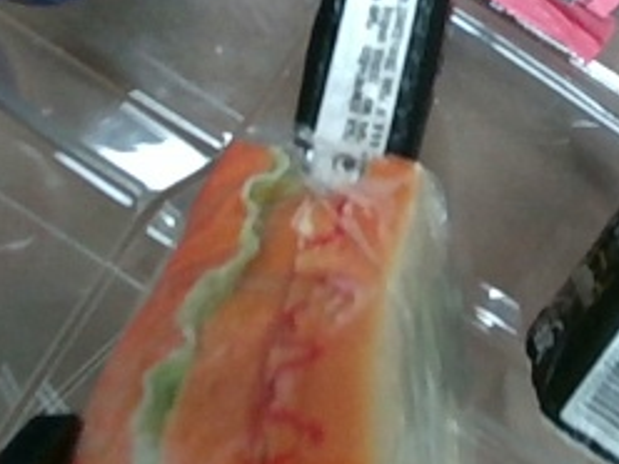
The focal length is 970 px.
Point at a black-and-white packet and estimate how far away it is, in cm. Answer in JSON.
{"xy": [380, 13], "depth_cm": 22.0}
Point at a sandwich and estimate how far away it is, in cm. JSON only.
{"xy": [263, 417], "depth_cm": 13.8}
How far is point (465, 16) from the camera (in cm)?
34.9
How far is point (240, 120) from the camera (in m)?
0.363
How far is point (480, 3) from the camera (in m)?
0.338
